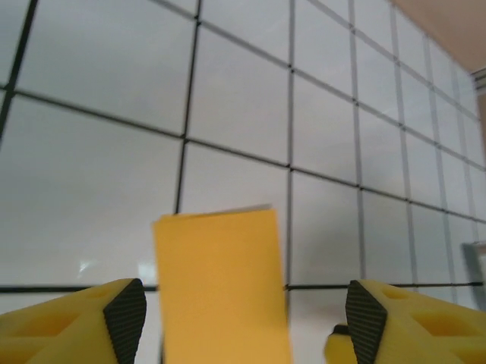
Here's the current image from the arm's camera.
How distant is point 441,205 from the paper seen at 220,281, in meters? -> 0.367 meters
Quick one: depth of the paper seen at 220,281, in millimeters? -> 208 millimeters
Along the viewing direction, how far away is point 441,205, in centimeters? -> 42.1 centimeters
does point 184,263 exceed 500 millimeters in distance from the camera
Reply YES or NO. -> NO
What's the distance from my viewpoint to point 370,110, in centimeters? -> 35.8 centimeters
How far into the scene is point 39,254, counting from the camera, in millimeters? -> 152 millimeters
